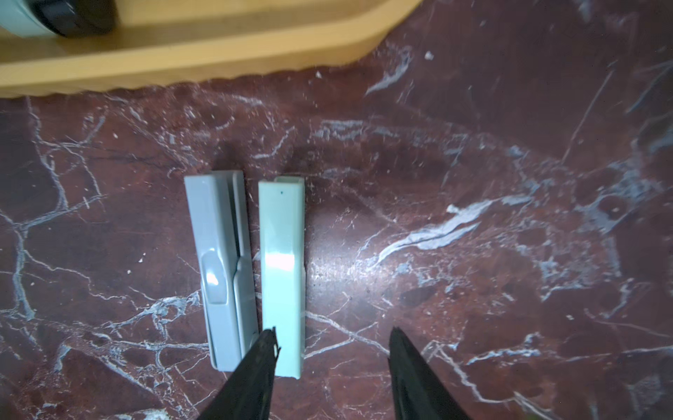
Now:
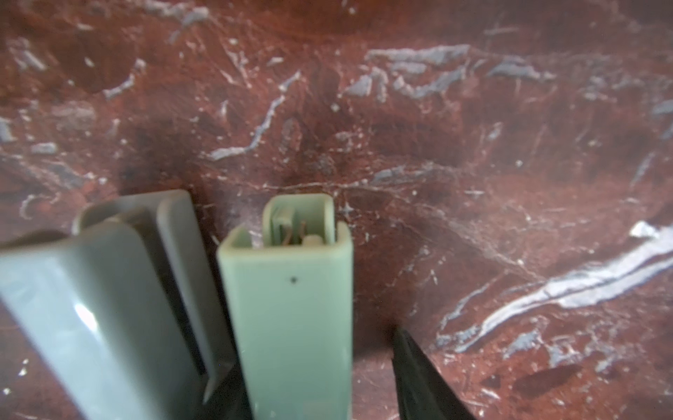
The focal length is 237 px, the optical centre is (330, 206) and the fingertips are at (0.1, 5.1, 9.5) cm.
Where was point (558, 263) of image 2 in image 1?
[413, 223]
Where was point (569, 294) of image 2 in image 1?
[422, 241]
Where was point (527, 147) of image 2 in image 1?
[391, 164]
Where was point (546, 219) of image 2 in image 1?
[404, 199]
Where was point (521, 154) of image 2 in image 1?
[389, 167]
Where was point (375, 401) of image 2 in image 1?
[322, 300]
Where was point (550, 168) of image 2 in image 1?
[402, 174]
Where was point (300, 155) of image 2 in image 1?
[292, 159]
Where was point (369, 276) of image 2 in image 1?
[321, 221]
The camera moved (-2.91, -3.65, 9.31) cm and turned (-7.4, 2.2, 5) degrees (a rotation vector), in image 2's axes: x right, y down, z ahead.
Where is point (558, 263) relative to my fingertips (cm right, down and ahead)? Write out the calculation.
In image 1: (413, 223)
Lens distortion: small
With the camera's turn undone = (413, 223) rotated by (7.4, -2.2, -5) degrees = (403, 186)
Disparity in x = 403 - 558 = -155 px
Pixels from centre = 403 - 330 = 73 px
Depth = (focal length × move right - pixels from centre × move ahead) / disparity = (237 × (-2.91) - 73 × 9.31) / (-155) = (-689.67 - 679.63) / (-155) = -1369.3 / (-155) = 8.8 cm
Right of the camera = (x - centre x) × depth / focal length = (558 - 330) × 8.8 / 237 = 8.5 cm
Down from the camera = (y - centre y) × depth / focal length = (263 - 206) × 8.8 / 237 = 2.1 cm
From the fingertips = (right, down, depth) - fingertips = (8.5, 2.1, 8.8) - (0.1, 5.1, 9.5) = (8.4, -3.0, -0.7) cm
Between the fingers? no
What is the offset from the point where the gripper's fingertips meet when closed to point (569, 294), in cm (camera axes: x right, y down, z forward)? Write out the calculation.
In image 1: (422, 241)
Lens distortion: small
With the camera's turn undone = (422, 241) rotated by (7.4, -2.2, -5) degrees = (412, 202)
Disparity in x = 412 - 569 = -157 px
Pixels from centre = 412 - 330 = 82 px
Depth = (focal length × move right - pixels from centre × move ahead) / disparity = (237 × (-2.91) - 82 × 9.31) / (-157) = (-689.67 - 763.42) / (-157) = -1453.09 / (-157) = 9.3 cm
Right of the camera ≈ 9.5 cm
Down from the camera ≈ 3.2 cm
From the fingertips = (right, down, depth) - fingertips = (9.5, 3.2, 9.3) - (0.1, 5.1, 9.5) = (9.4, -1.9, -0.2) cm
Between the fingers? no
